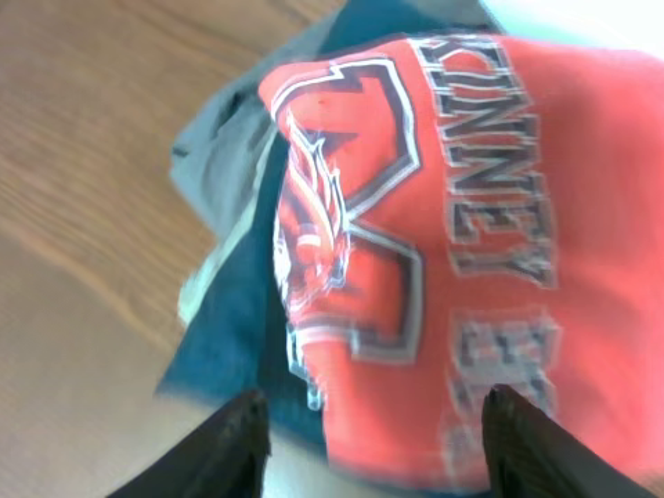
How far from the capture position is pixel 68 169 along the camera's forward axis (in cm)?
36.2

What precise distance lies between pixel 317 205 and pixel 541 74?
0.133 m

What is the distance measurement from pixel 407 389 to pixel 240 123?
9.15 inches

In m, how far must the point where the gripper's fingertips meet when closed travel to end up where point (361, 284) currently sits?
0.107

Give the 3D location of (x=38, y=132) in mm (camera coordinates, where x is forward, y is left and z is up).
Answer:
(372, 227, 91)

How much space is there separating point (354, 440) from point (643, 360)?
13.4 centimetres

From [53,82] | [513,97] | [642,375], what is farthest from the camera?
[53,82]

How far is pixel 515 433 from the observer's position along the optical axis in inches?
2.89

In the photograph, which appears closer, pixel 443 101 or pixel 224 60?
pixel 443 101

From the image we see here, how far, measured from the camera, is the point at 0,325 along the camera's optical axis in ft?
1.094

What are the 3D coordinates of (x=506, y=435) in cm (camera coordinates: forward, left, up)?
(7.8, -3.2, -3.4)

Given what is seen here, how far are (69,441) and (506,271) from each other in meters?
0.299

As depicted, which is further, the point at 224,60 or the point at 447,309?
the point at 224,60

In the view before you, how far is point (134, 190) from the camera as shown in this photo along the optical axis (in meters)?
0.356

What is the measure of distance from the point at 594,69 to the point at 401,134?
4.33 inches

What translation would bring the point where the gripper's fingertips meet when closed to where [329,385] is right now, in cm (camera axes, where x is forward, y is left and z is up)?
(9.2, 0.9, -2.2)

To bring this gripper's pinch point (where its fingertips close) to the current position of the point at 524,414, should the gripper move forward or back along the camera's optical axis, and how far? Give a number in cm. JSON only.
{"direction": "back", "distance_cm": 1.8}

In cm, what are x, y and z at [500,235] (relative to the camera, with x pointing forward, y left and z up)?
(20.1, -7.8, 0.6)

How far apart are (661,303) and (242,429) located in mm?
205

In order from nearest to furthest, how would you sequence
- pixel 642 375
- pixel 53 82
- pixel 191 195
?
pixel 642 375 → pixel 191 195 → pixel 53 82

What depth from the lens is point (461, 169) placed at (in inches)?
8.13

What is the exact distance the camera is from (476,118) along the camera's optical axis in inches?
8.29

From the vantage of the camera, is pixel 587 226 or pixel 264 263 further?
pixel 264 263

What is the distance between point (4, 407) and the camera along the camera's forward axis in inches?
12.54

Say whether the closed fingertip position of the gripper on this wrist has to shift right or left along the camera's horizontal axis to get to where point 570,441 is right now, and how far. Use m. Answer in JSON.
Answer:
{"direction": "right", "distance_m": 0.029}

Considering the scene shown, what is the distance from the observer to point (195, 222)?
348 millimetres

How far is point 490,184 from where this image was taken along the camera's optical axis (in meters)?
0.205
